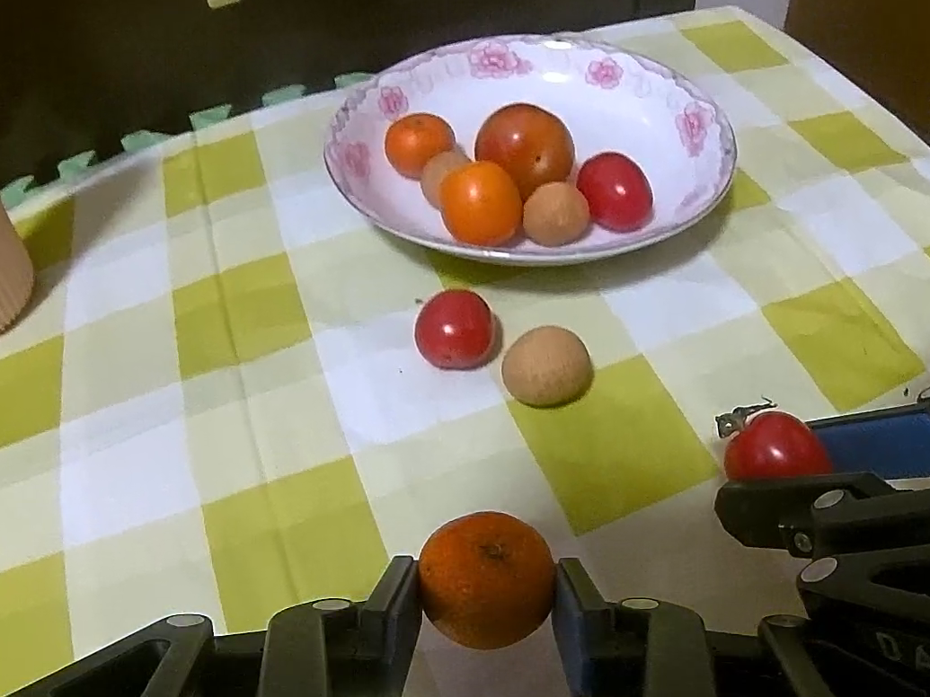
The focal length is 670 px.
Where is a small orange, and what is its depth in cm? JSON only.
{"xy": [486, 569], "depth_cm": 13.9}
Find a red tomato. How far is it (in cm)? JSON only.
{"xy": [456, 322], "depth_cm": 23.4}
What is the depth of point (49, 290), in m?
0.278
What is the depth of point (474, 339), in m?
0.236
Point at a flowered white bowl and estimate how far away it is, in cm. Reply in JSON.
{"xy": [616, 99], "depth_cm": 32.4}
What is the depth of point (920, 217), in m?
0.291
